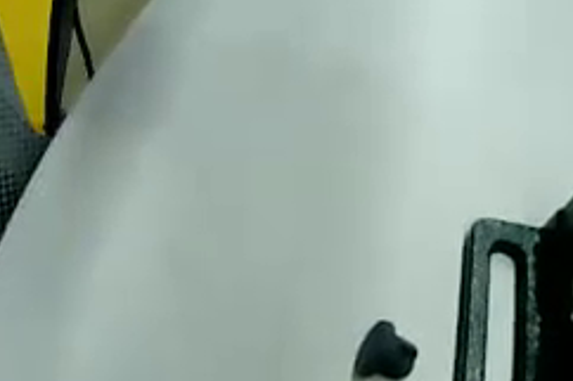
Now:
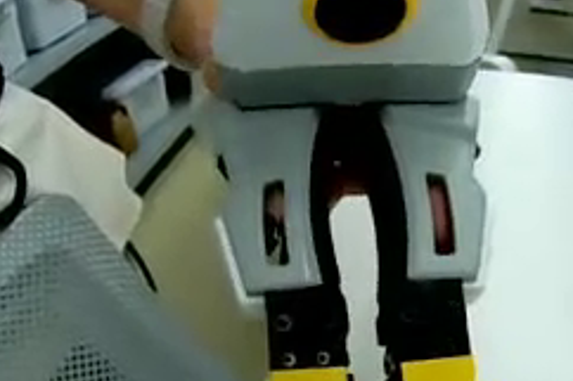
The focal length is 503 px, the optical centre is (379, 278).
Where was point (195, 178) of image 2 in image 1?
out of view
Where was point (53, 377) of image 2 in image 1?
out of view
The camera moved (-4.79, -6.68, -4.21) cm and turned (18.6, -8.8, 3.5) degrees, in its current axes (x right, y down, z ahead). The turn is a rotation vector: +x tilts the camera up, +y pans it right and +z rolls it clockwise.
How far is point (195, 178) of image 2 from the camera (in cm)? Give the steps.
Match in image 1: out of view, so can't triangulate
Depth by eye ~ 176.5 cm
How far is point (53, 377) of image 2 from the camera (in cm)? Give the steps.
Match in image 1: out of view, so can't triangulate
Depth by eye ~ 18.7 cm
